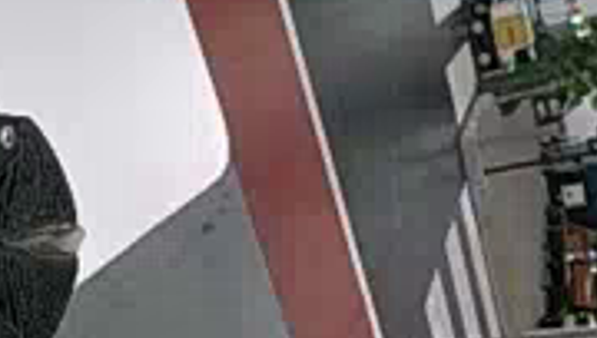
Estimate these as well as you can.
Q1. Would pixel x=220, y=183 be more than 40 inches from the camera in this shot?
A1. Yep.

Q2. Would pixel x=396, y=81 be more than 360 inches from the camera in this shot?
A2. Nope.

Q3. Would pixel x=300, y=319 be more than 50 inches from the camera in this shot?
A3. Yep.

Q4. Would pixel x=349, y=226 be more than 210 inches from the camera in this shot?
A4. Nope.

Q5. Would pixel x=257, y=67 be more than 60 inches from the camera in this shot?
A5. Yep.

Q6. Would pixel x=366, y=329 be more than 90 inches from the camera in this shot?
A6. Yep.

